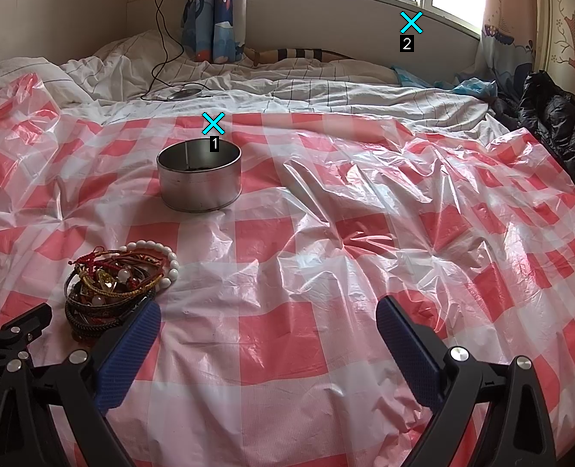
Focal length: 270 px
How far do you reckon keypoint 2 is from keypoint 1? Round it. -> about 0.94 m
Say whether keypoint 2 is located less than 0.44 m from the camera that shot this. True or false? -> false
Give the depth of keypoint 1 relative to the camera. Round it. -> about 0.32 m
